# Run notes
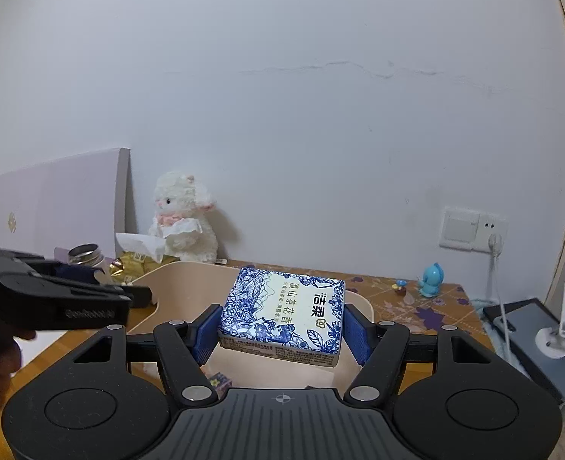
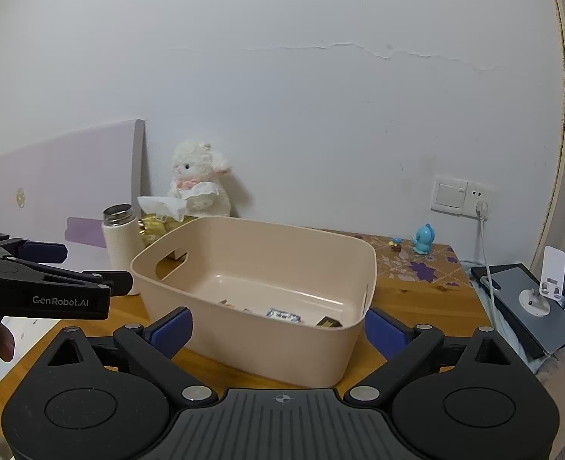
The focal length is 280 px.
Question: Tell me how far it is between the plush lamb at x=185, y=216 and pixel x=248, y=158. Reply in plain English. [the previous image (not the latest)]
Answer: The segment joining the plush lamb at x=185, y=216 and pixel x=248, y=158 has a length of 0.191 metres.

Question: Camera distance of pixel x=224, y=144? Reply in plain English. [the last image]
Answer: From where the picture was taken, pixel x=224, y=144 is about 0.711 metres away.

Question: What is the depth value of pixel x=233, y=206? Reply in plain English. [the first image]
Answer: The range from the camera to pixel x=233, y=206 is 0.669 metres.

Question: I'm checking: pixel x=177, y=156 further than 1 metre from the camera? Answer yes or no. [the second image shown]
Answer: no

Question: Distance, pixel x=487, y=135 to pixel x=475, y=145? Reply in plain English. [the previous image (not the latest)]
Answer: The segment joining pixel x=487, y=135 and pixel x=475, y=145 has a length of 0.043 metres.

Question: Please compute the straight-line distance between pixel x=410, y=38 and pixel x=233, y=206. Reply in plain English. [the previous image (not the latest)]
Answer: The Euclidean distance from pixel x=410, y=38 to pixel x=233, y=206 measures 0.562 metres.

